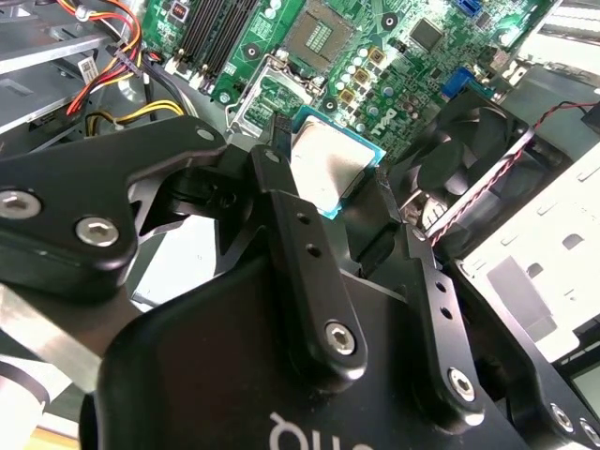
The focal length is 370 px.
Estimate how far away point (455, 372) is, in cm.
7.6
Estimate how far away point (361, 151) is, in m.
0.148
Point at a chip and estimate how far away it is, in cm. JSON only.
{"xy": [426, 35], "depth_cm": 27.6}
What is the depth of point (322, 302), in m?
0.073
